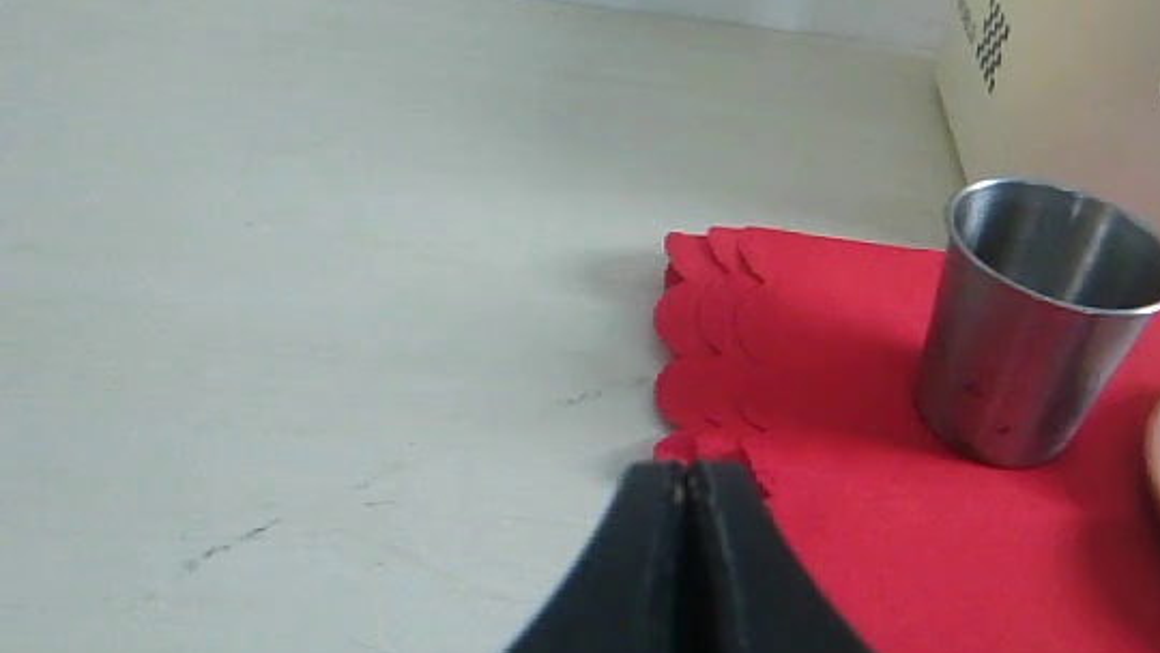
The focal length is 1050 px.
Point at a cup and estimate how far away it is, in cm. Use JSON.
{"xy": [1057, 278], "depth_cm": 36.1}
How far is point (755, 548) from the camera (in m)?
0.09
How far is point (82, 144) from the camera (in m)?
0.46
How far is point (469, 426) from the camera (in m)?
0.35
